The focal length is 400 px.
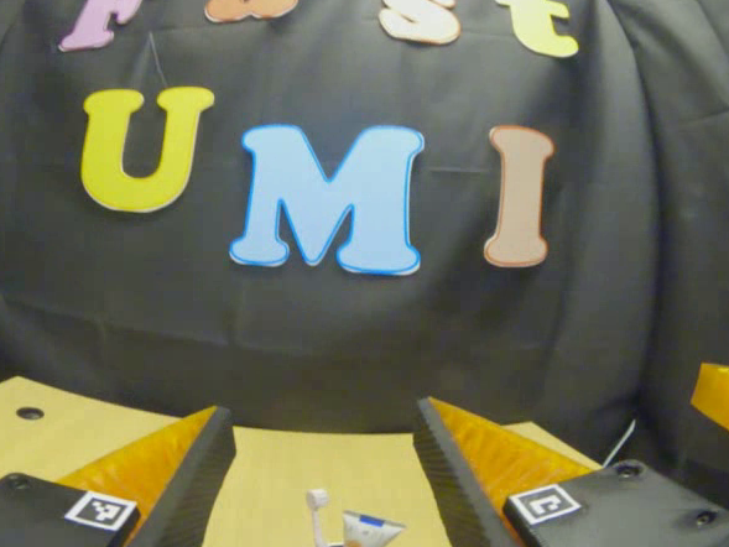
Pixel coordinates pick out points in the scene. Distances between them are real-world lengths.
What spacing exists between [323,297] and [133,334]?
16.39 inches

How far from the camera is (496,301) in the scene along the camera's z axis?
0.792 meters

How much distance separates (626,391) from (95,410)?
3.963ft

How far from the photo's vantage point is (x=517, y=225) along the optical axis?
0.788 m

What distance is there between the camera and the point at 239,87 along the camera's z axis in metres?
0.728

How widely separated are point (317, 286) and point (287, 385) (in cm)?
23.6

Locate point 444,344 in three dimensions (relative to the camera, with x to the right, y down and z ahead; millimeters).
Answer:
(165, 166, 786)

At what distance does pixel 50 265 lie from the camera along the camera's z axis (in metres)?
0.696

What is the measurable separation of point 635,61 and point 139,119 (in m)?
1.277

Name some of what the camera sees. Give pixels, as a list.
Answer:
- toothpaste (364, 546)

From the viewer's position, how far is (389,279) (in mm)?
770

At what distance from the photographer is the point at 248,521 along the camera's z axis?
0.414m

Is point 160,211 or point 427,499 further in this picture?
point 160,211

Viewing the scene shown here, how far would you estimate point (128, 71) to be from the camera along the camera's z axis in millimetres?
700

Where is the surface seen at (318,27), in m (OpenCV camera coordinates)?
(-0.091, -0.634, 0.738)

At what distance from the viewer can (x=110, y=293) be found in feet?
2.348

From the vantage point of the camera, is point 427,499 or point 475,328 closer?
point 427,499
